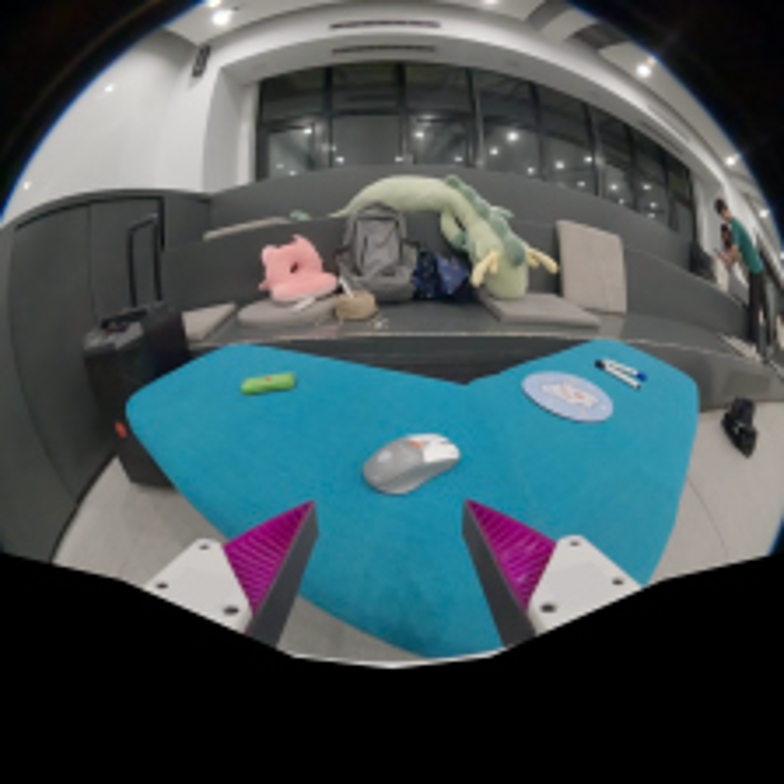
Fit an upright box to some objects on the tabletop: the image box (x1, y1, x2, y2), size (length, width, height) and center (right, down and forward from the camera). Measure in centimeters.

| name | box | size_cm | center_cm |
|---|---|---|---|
| silver computer mouse | [364, 434, 462, 494] | [11.3, 4.8, 3.3] | [2.5, 9.0, 37.2] |

